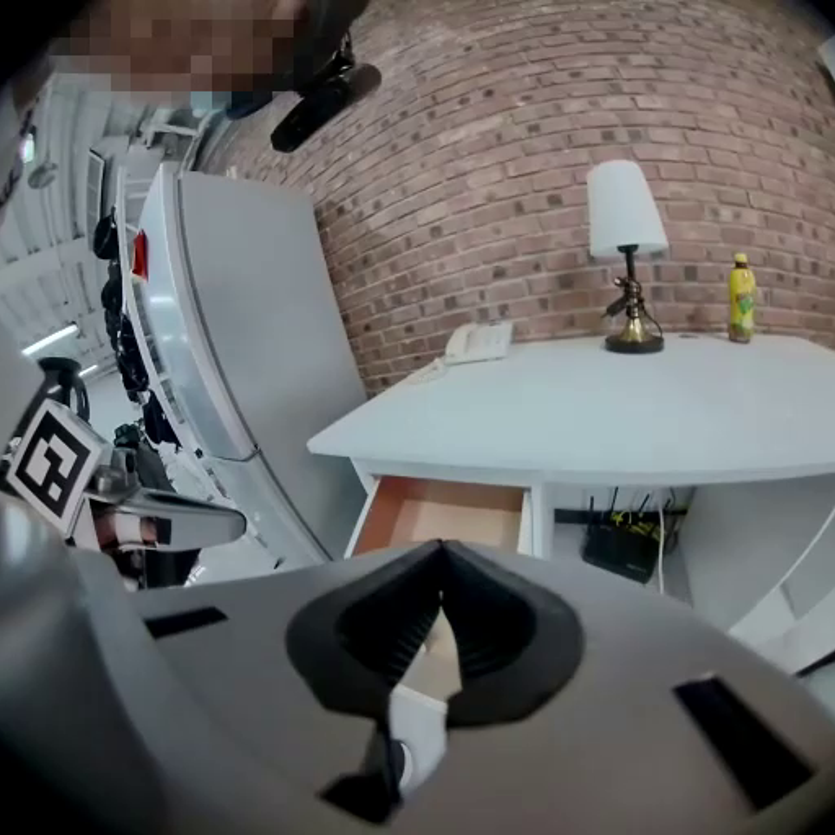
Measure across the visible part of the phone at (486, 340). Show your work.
Actual span ≈ 18.4 cm
Opposite edges: (445, 347), (513, 337)
Span in pixels = √((513 − 445)² + (347 − 337)²) = 69 px
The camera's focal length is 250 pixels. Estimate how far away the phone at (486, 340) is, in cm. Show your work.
Distance = focal length × actual span / span in pixels = 250 × 18.4 / 69 = 66.7 cm
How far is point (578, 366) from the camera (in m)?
0.43
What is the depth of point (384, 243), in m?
0.74
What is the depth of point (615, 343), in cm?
45.0
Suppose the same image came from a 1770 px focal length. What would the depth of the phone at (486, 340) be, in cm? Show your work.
Distance = focal length × actual span / span in pixels = 1770 × 18.4 / 69 = 472.0 cm
